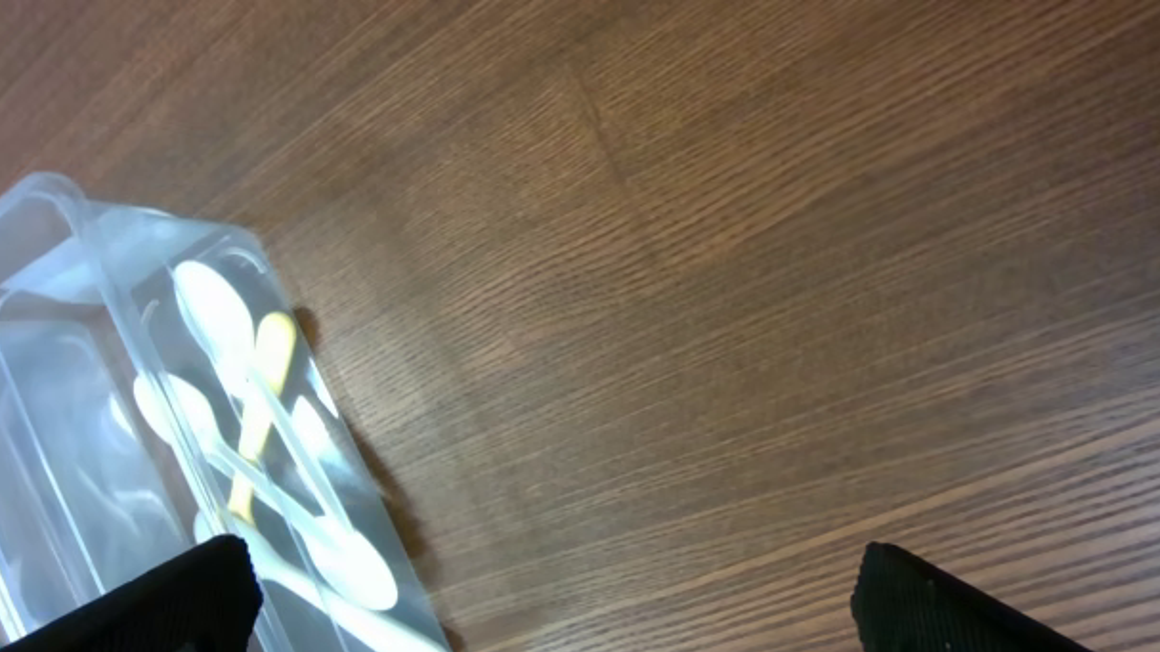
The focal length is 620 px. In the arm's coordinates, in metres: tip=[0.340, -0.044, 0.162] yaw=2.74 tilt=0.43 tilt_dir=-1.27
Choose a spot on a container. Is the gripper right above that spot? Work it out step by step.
Container: pixel (77, 494)
Where the gripper would land: (675, 385)
Gap right in the image ~ -0.368 m
Gap up in the image ~ -0.090 m
Image right, in the arm's axes = (cos(yaw), sin(yaw)) = (cos(2.74), sin(2.74)) = (-0.920, 0.391)
Image up, in the arm's axes = (-sin(yaw), cos(yaw)) = (-0.391, -0.920)
Move = gap right * image right + gap up * image up = -0.368 * (-0.920, 0.391) + (-0.090) * (-0.391, -0.920) = (0.374, -0.061) m
New position = tip + move = (0.340, -0.044) + (0.374, -0.061) = (0.714, -0.105) m
Length of the move = sqrt(0.374**2 + (-0.061)**2) = 0.379 m
Lined up (within 0.02 m)? 0.379 >= 0.02, so no
